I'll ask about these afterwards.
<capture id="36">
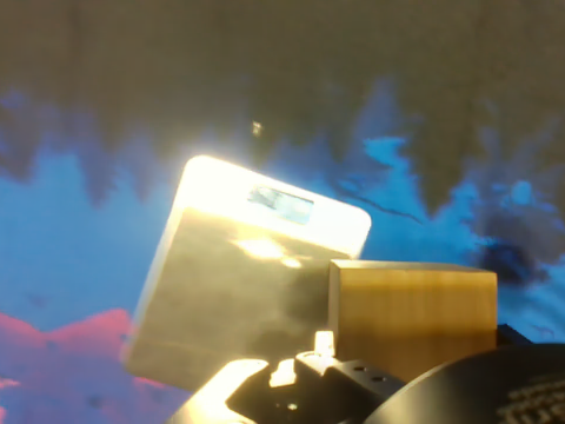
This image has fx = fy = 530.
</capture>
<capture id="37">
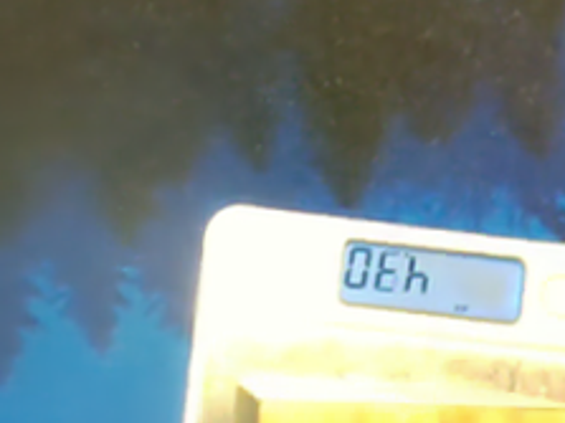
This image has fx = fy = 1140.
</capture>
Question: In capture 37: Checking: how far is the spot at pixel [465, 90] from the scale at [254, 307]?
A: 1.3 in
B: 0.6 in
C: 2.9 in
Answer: C

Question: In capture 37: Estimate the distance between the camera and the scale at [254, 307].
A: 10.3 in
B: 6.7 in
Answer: A

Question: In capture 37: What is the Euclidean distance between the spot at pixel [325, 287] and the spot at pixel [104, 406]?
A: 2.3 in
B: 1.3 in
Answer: A

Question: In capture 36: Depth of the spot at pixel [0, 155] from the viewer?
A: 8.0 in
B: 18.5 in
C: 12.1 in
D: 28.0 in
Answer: C

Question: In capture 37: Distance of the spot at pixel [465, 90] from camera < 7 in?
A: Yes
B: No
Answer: B

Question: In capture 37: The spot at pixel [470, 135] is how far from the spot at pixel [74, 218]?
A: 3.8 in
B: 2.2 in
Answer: A

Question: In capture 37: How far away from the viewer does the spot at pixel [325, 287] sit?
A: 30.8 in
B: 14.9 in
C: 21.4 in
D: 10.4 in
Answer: D

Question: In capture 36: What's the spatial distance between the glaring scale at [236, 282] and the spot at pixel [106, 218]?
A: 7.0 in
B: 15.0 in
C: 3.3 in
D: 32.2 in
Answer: C

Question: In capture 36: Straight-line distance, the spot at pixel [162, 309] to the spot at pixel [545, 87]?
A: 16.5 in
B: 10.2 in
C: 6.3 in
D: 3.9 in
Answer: B

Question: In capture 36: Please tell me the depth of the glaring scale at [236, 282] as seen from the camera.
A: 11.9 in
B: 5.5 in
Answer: A

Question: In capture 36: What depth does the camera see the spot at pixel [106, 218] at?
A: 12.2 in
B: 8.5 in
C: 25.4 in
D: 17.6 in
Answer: A

